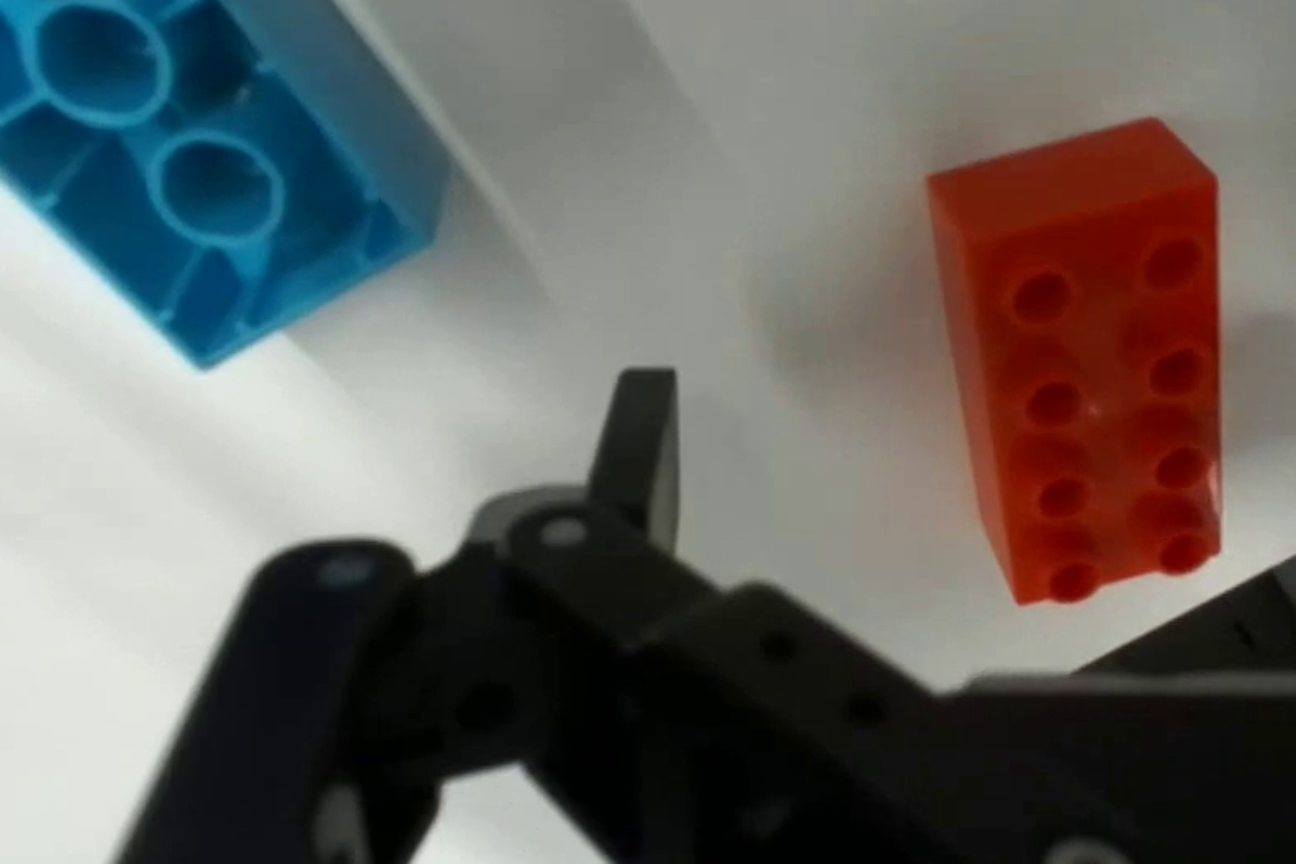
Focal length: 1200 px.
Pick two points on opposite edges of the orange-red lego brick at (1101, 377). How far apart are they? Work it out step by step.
True span ≈ 6.3 cm
Endpoints: (1062, 140), (1135, 574)
Span in pixels = √((1135 - 1062)² + (574 - 140)²) = 440 px
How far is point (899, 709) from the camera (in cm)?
8.4
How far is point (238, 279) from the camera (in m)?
0.143
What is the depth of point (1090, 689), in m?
0.096
